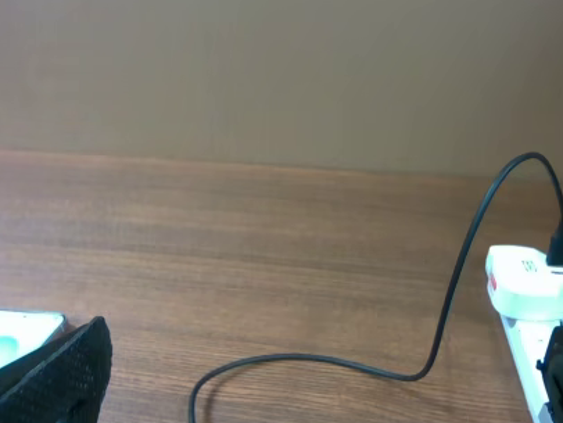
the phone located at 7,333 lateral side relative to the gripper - left
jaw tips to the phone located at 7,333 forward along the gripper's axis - 18 centimeters
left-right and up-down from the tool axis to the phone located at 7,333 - left: 24 centimeters, down: 17 centimeters
